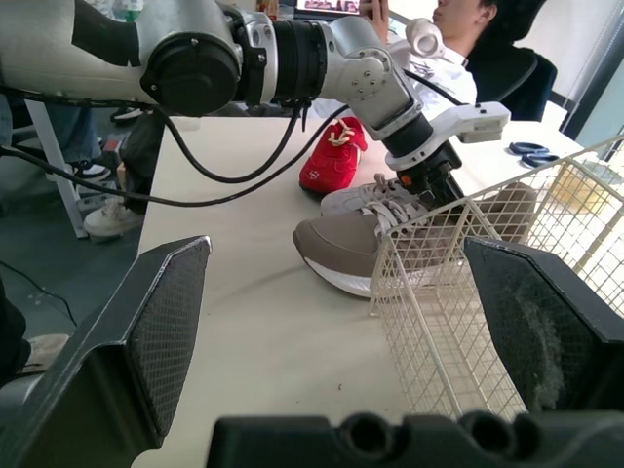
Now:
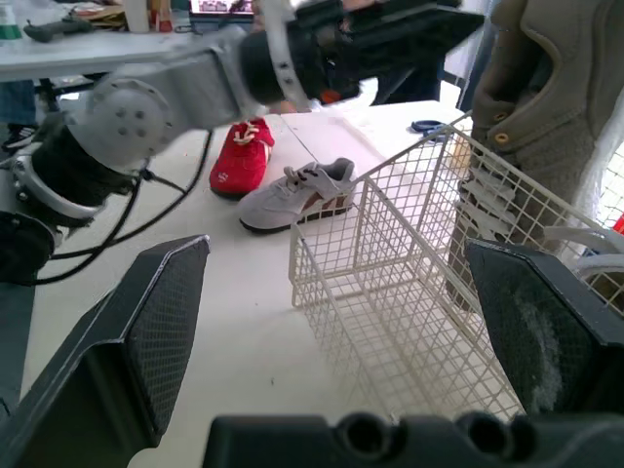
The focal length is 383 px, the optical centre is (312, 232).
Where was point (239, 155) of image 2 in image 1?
[332, 156]
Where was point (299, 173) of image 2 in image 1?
[390, 182]
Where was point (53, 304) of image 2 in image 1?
hidden
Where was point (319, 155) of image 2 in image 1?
hidden
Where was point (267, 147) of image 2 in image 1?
[359, 151]
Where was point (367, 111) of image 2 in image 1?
hidden
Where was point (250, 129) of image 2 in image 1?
[345, 131]
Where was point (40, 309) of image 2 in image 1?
hidden
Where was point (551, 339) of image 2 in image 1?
on the gripper
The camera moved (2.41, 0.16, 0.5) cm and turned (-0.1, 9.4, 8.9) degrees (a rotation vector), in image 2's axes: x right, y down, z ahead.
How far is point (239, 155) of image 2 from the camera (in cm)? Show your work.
In image 1: (332, 156)
Lens distortion: small
With the camera's turn undone = (332, 156) rotated by (0.1, -9.4, -8.9) degrees = (257, 157)
Shift in x = 257 − 239 = 18 px
Pixels from centre = 257 − 312 = -55 px
Depth = (focal length × move right − pixels from centre × move ahead) / shift = (383 × 2.41 − (-55) × 0.5) / 18 = (923.03 − (-27.5)) / 18 = 950.53 / 18 = 52.8 cm
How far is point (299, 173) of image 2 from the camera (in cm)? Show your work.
In image 1: (390, 182)
Lens distortion: small
With the camera's turn undone = (390, 182) rotated by (0.1, -9.4, -8.9) degrees = (318, 176)
Shift in x = 318 − 299 = 19 px
Pixels from centre = 318 − 312 = 6 px
Depth = (focal length × move right − pixels from centre × move ahead) / shift = (383 × 2.41 − 6 × 0.5) / 19 = (923.03 − 3) / 19 = 920.03 / 19 = 48.4 cm
